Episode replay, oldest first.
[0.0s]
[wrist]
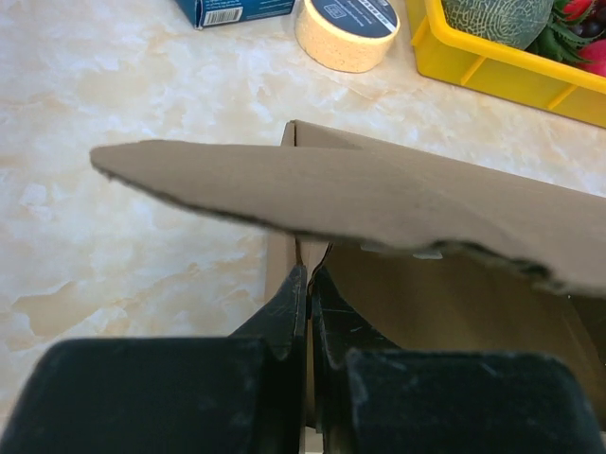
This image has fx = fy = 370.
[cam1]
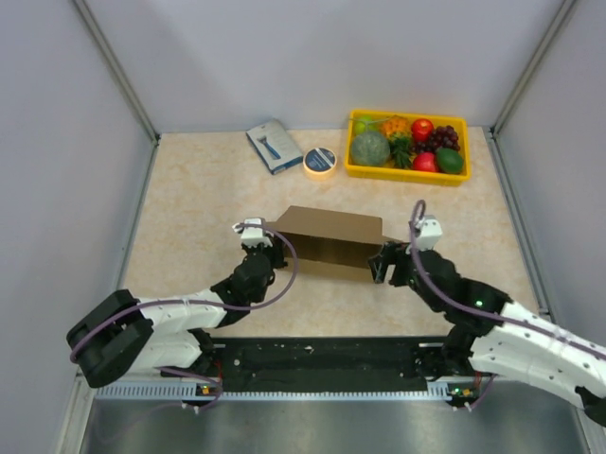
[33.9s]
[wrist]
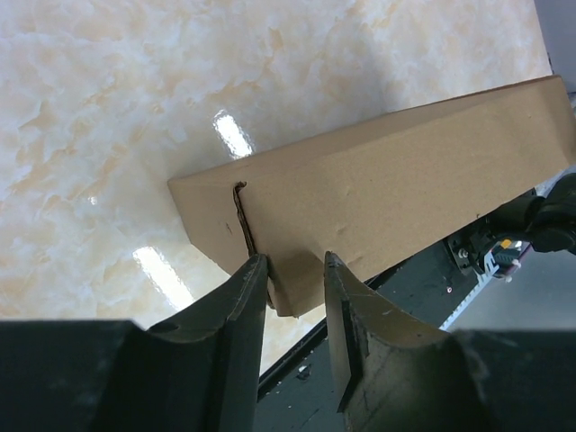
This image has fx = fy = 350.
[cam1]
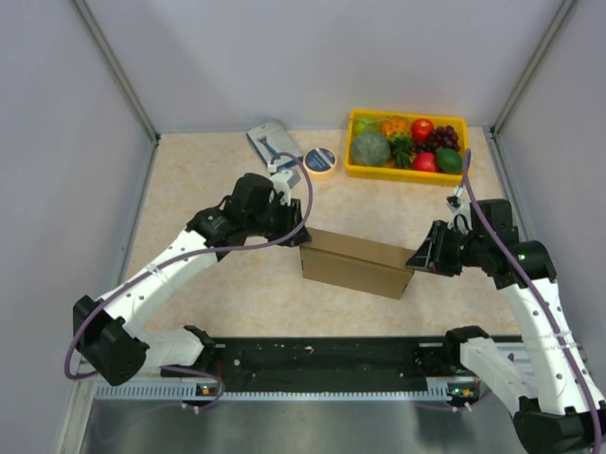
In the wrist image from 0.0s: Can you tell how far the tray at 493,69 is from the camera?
about 39.5 cm

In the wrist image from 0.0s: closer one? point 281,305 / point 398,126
point 281,305

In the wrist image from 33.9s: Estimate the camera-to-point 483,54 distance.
about 48.0 cm

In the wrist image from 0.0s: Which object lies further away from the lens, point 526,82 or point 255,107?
point 526,82

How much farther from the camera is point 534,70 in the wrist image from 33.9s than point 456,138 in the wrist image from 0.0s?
15.2 cm

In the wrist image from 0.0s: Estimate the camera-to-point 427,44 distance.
about 39.1 cm

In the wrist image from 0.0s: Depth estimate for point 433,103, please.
about 39.8 cm

